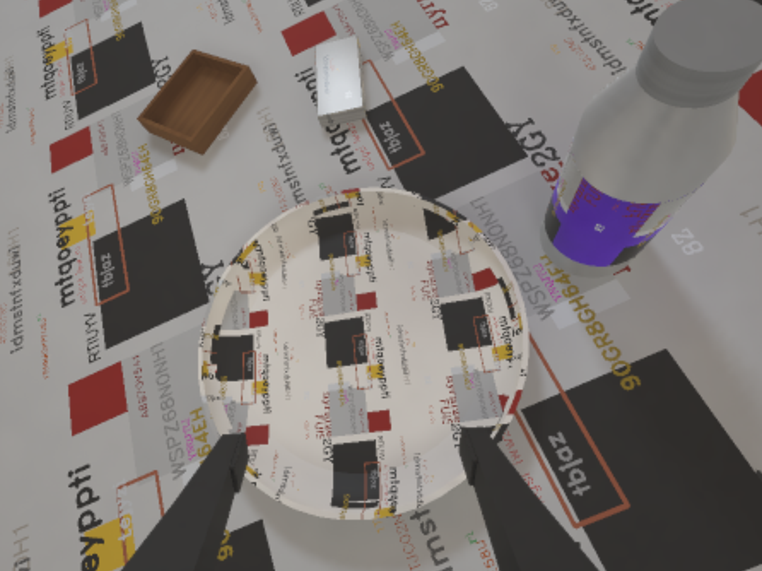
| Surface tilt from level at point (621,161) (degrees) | 64° |
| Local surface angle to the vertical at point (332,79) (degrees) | 90° |
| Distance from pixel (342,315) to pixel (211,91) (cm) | 22 centimeters |
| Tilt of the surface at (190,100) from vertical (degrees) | 90° |
